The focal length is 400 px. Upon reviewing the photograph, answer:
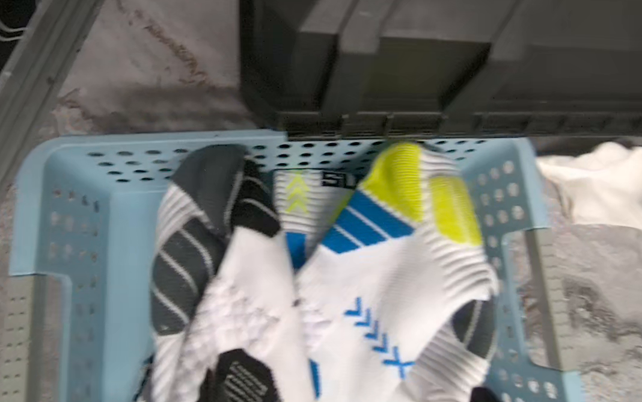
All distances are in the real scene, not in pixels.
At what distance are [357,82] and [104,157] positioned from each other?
0.154 metres

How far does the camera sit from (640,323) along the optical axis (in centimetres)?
33.4

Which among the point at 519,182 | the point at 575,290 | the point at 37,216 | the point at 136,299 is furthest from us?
the point at 575,290

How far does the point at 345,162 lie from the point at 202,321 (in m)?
0.134

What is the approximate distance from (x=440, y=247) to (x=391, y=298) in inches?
1.60

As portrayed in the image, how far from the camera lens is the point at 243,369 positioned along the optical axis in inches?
8.89

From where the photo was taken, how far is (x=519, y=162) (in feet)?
0.836

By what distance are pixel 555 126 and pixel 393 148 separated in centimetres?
10.3

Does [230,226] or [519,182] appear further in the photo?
[519,182]

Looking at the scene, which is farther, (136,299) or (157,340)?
(136,299)

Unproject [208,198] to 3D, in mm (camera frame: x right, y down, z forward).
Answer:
(-62, -2, 232)

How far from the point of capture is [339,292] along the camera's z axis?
9.74 inches

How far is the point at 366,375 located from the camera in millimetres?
241

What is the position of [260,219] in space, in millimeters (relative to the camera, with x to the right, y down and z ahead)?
(-32, 9, 223)

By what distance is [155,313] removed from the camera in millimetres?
219

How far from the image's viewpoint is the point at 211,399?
0.078 metres

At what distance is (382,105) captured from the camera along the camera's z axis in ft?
0.702

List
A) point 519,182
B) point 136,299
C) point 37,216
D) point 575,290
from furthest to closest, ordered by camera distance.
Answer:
1. point 575,290
2. point 136,299
3. point 519,182
4. point 37,216

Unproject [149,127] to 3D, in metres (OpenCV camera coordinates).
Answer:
(-0.127, -0.052, 0.311)

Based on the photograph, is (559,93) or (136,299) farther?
(136,299)

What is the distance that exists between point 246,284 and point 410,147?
0.118 metres

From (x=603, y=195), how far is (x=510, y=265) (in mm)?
148

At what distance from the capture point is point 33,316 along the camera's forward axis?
8.16 inches
